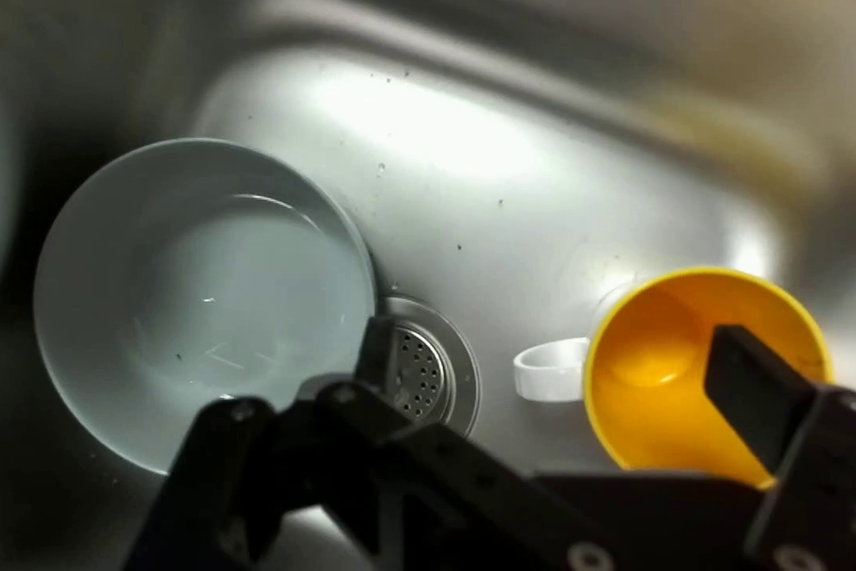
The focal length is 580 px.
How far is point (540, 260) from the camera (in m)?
0.346
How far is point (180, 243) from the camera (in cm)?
36.1
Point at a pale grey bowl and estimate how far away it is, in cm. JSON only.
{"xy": [205, 308], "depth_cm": 36.7}
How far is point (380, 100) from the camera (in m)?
0.347
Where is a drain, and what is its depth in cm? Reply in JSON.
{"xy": [422, 373], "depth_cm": 36.1}
